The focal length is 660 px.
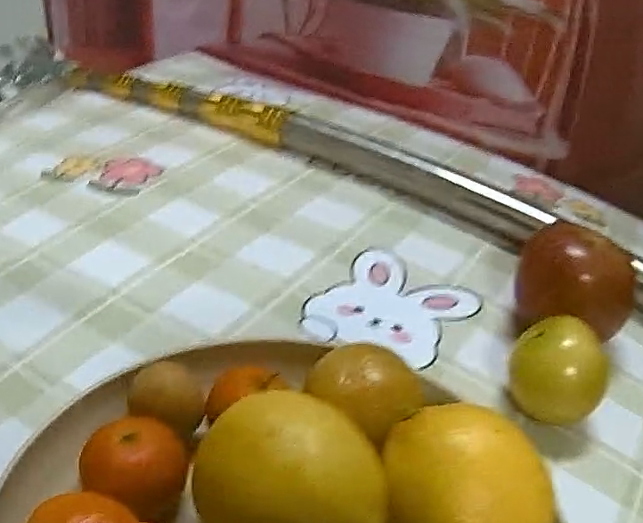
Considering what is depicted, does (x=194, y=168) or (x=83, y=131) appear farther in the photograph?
(x=83, y=131)

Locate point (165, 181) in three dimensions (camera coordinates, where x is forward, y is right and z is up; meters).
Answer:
(0.438, -0.102, 0.055)

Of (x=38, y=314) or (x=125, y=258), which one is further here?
(x=125, y=258)

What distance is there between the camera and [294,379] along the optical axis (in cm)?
26.9

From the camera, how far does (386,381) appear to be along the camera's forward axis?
9.14 inches

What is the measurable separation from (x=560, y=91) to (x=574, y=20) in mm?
84

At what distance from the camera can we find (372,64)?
2.518ft

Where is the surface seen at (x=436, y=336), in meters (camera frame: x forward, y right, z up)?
(0.334, 0.059, -0.035)

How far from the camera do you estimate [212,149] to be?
0.487 m

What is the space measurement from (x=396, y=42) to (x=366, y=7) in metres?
0.051

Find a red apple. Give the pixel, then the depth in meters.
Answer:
[577, 275], 0.314 meters

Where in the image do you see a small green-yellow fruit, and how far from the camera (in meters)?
(558,368), 0.274 meters

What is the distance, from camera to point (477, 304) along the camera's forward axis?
0.363m

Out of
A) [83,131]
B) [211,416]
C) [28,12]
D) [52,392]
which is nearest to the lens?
[211,416]

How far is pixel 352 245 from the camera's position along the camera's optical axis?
1.296ft

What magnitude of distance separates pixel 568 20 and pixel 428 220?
14.67 inches

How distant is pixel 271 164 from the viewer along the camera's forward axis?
1.556 feet

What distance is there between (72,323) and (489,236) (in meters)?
0.261

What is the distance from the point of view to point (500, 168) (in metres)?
0.534
